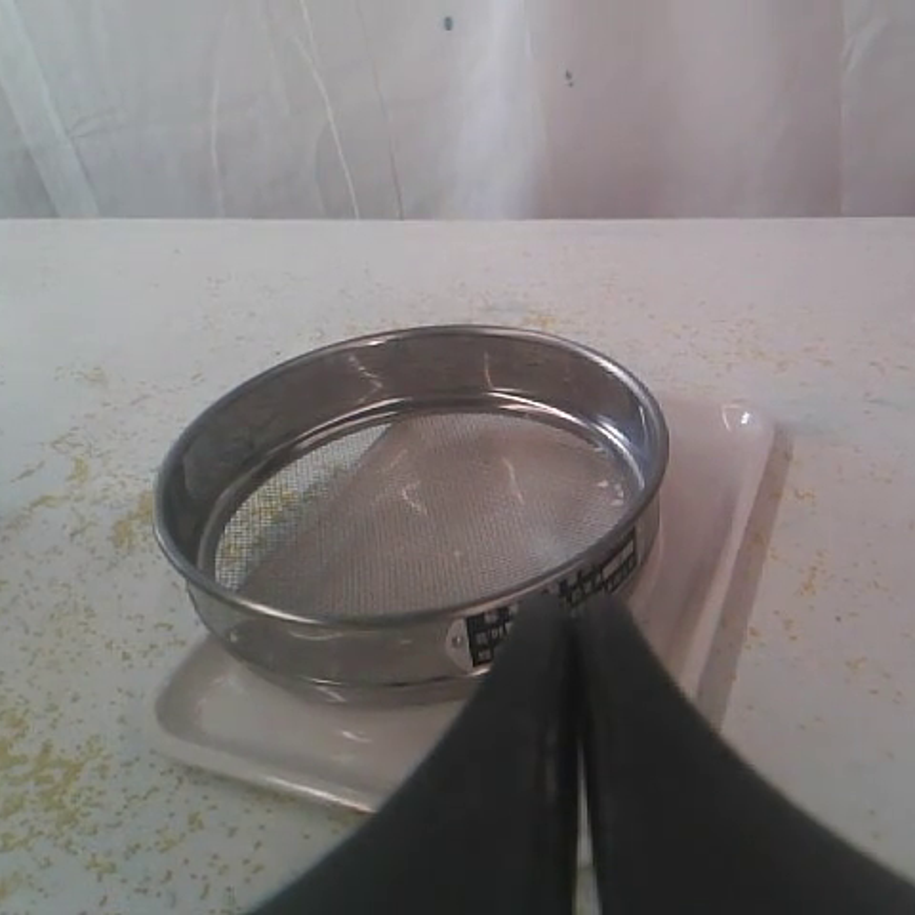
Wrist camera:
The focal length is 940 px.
Q1. In this picture, the tray near column 717, row 494 is left of the gripper or right? Return JSON.
A1. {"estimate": "right"}

Q2. Give the along-axis distance from the fingertip plane to the tray near column 717, row 494. Measure in inches. Return JSON.
A2. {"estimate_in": 11.3}

Q3. Which way must you shift to be aligned with the sieve near column 405, row 643: left or right? Return JSON.
A3. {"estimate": "left"}

Q4. So how far away from us is the sieve near column 405, row 643 in this picture, in inches? Return JSON.
A4. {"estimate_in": 12.1}

